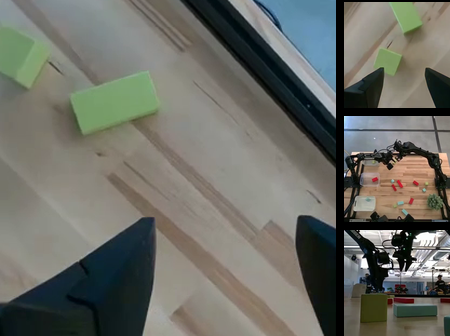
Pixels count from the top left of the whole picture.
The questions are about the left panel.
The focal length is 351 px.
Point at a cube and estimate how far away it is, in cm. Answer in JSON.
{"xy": [15, 54], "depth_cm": 23.2}
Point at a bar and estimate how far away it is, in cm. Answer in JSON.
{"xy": [115, 103], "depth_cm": 25.6}
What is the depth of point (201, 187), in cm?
28.3
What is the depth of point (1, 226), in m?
0.258
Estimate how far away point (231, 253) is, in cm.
28.6
